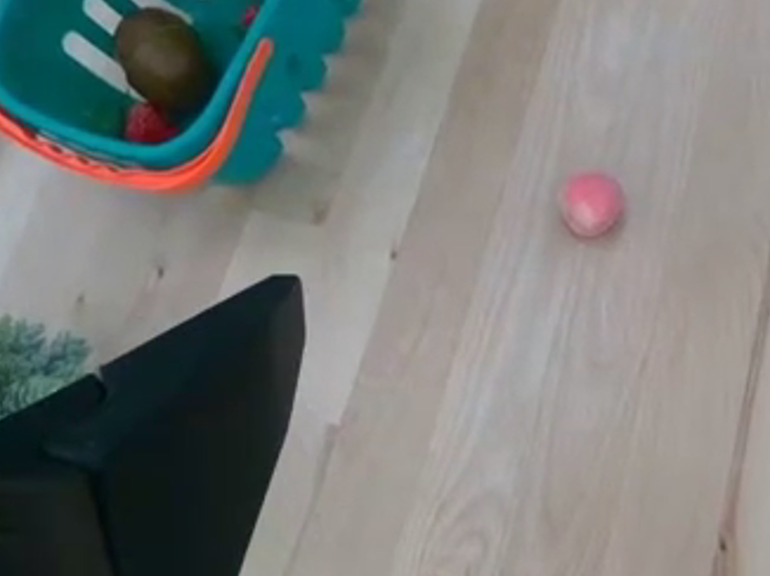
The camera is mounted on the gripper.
fingertip-to-small red ball @ (x=591, y=190) lateral offset	0.046 m right
fingertips to the small red ball @ (x=591, y=190) along approach axis	0.264 m
